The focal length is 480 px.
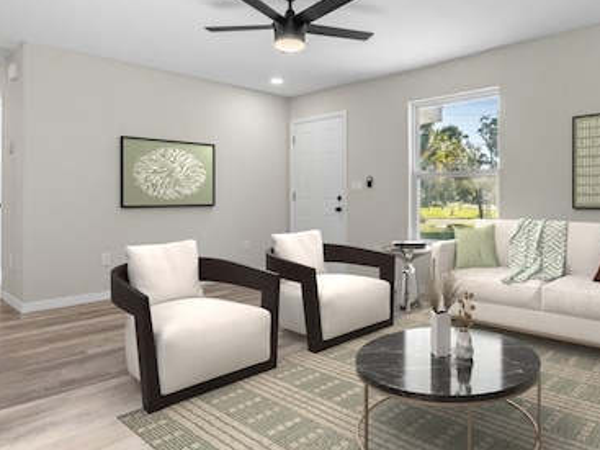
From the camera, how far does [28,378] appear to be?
301 centimetres

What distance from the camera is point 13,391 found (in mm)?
2819

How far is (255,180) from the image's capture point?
6.42 metres

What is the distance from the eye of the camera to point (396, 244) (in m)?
4.37

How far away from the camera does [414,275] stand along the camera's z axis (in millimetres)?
4600

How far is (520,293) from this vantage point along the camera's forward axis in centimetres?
339

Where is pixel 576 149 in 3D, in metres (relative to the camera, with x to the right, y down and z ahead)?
(2.36, -0.64, 3.94)

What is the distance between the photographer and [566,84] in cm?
400

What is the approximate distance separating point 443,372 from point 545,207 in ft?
9.17

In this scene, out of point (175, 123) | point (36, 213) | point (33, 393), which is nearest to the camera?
point (33, 393)

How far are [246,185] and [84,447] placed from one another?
4.39 meters

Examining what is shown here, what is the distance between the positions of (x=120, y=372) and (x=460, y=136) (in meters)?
3.80

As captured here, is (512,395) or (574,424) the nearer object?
(512,395)

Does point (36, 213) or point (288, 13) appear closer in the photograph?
point (288, 13)

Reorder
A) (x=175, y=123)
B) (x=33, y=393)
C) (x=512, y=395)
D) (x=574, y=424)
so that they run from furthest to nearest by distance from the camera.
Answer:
(x=175, y=123)
(x=33, y=393)
(x=574, y=424)
(x=512, y=395)

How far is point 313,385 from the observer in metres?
2.81

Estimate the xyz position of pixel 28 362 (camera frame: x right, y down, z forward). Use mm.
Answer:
(-1782, 901, 3293)

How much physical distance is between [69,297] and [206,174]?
201 centimetres

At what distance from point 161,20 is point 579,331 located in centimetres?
388

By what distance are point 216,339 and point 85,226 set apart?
288 cm

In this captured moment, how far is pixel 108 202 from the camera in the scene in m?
5.12

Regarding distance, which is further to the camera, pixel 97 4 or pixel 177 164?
pixel 177 164

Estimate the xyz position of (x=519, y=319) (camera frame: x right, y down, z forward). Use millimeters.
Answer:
(1591, 682, 3412)
